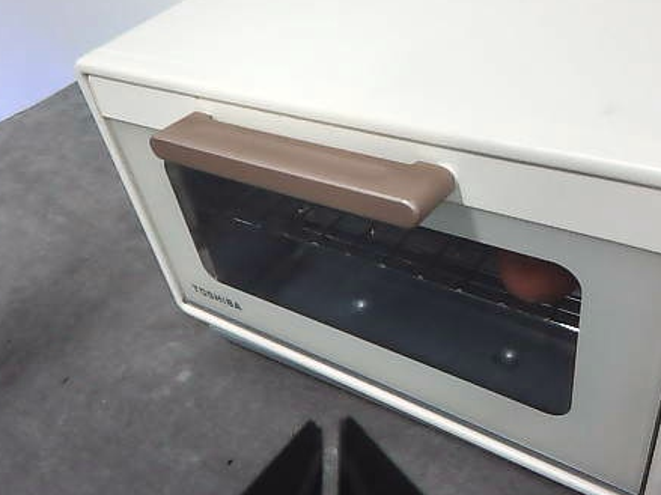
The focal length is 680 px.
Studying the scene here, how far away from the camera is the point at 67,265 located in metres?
0.559

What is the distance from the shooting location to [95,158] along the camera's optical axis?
69.7 centimetres

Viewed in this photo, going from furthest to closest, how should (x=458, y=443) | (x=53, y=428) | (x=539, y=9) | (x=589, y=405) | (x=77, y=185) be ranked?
1. (x=77, y=185)
2. (x=53, y=428)
3. (x=458, y=443)
4. (x=539, y=9)
5. (x=589, y=405)

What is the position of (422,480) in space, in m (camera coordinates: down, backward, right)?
(0.123, -0.354, 0.049)

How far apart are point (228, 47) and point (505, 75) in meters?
0.135

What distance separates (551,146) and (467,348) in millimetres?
187

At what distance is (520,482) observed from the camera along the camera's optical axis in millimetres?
345

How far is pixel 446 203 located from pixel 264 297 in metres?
0.166

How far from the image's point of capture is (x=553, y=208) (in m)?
0.225

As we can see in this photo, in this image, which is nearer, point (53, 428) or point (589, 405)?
point (589, 405)

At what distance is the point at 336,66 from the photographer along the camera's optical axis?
28.7 cm

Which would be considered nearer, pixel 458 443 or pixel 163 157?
pixel 163 157

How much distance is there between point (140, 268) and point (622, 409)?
386mm

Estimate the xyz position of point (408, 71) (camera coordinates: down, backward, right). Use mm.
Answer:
(-70, -272, 31)

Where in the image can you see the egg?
(533,276)

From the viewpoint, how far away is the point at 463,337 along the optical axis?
0.388 m

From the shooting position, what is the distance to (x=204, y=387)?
43.0 centimetres

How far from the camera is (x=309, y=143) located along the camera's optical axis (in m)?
0.268
